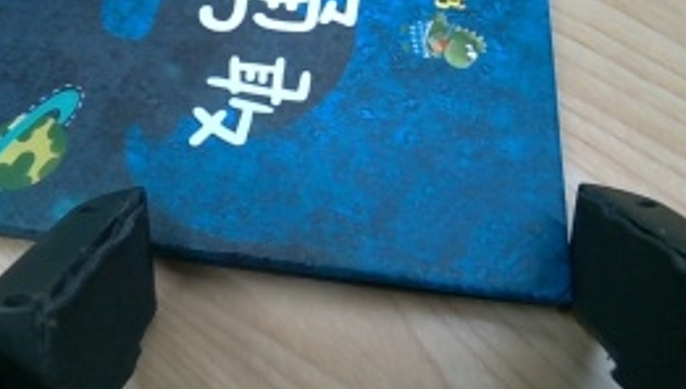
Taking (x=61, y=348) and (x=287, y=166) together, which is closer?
(x=61, y=348)

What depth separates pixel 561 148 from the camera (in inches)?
4.02

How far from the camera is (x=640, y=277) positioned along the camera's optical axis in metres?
0.07

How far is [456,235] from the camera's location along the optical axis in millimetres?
93

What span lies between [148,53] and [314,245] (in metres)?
0.05

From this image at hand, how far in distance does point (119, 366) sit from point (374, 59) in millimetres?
69

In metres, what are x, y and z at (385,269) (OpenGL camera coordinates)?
(0.007, -0.012, -0.095)

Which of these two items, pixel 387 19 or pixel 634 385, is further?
pixel 387 19

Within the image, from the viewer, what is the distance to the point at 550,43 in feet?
0.38

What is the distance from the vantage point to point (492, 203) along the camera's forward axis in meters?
0.10

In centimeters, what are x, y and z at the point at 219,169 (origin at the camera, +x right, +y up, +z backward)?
(-2.1, 0.4, -9.6)

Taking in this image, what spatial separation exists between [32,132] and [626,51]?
127 mm

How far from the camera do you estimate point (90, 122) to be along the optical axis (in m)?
0.10

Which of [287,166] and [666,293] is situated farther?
[287,166]

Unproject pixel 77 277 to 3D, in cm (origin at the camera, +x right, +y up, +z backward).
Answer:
(-3.0, -0.9, -6.4)

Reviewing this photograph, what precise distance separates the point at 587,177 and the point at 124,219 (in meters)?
0.09

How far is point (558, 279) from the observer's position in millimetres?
93

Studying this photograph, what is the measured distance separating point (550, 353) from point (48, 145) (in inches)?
3.73

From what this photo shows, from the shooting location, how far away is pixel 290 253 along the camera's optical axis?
95 mm

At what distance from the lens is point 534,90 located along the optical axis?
106 mm
